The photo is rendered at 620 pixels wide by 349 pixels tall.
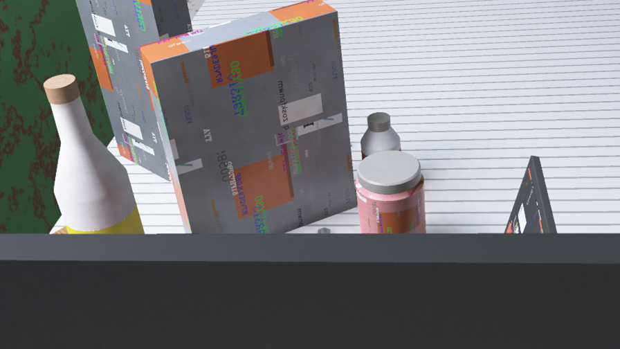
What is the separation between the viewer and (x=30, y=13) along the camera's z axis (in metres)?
1.575

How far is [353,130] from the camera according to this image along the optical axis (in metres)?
1.211

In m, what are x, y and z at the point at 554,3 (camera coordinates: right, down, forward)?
(0.475, -0.331, 1.531)

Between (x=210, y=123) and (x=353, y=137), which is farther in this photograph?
(x=353, y=137)

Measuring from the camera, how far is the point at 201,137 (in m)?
0.896

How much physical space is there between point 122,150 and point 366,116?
1.257 ft

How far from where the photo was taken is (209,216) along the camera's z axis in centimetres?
95.1

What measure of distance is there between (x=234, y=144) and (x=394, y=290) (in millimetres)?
594

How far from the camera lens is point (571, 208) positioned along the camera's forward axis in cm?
98.8

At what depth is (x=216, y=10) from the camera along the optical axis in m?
1.704

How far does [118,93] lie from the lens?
112.8 cm

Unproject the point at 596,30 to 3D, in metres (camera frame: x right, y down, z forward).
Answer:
(0.513, -0.257, 1.409)

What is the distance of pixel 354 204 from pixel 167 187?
28.3cm

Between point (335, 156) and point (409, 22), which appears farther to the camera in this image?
point (409, 22)

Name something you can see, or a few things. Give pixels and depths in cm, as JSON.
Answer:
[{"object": "jar", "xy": [391, 194], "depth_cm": 85.8}, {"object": "box", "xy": [255, 120], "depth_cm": 91.5}]

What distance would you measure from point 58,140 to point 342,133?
2.982ft

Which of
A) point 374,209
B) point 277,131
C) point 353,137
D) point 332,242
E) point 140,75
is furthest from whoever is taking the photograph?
point 353,137

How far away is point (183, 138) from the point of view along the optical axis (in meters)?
0.887
